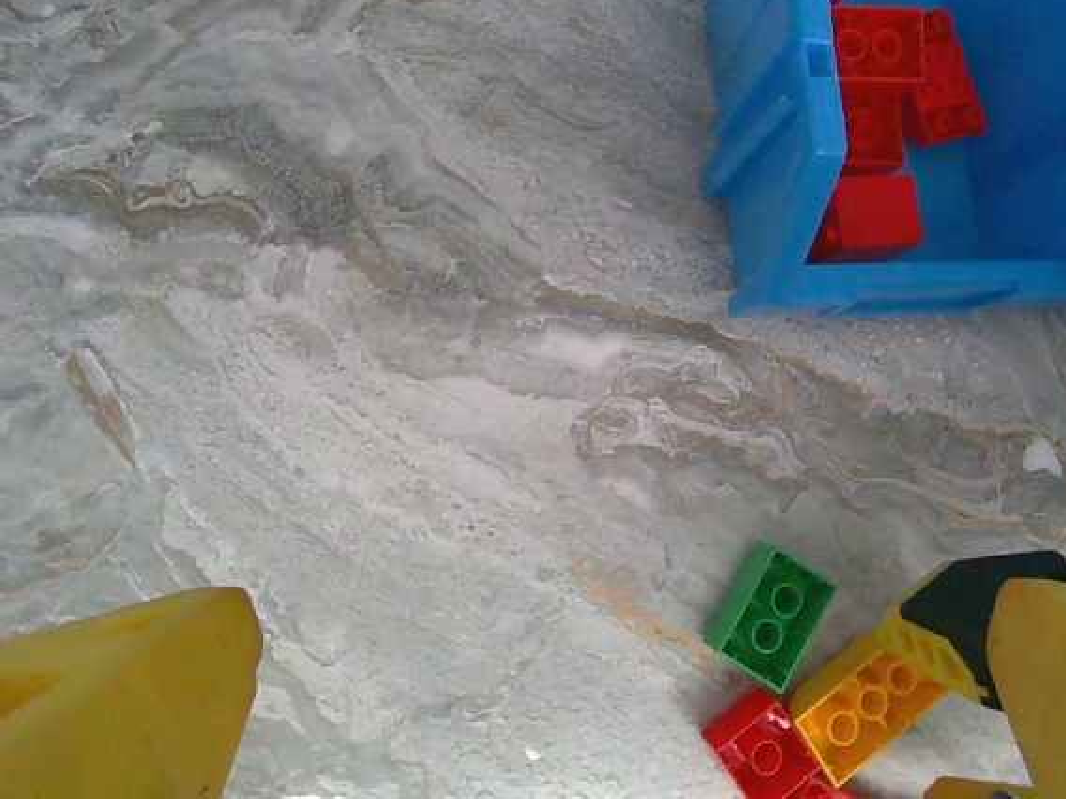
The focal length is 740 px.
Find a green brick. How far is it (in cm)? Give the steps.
Position in the image: (771, 611)
Opposite edges: (741, 668), (800, 562)
Span in the image = √((800 − 741)² + (668 − 562)²) = 121 px
Actual span ≈ 4.8 cm
Depth = focal length × actual span / span in the image = 740 × 4.8 / 121 = 29.4 cm
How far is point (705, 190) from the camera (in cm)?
33.0
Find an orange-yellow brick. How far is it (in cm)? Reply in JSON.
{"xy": [867, 696], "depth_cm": 30.2}
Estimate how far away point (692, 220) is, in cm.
33.5
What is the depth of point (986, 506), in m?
0.341
